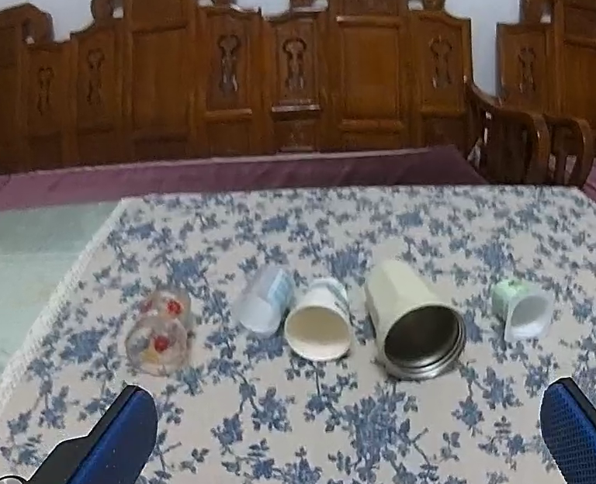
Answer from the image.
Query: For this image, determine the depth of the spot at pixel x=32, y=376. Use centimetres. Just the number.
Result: 48.7
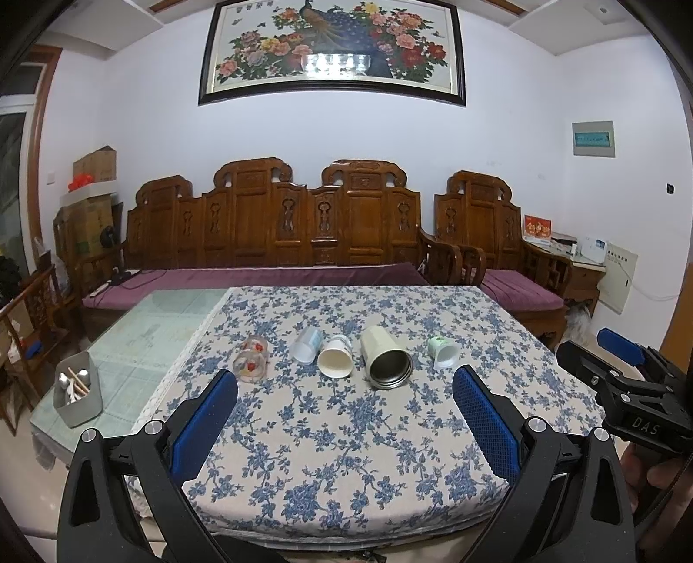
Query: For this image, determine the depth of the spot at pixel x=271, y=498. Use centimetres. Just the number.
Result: 26.5
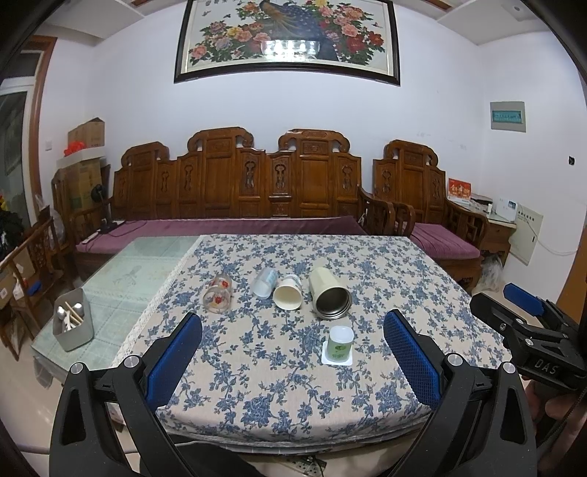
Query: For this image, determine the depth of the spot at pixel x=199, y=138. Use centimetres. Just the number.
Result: 147.4
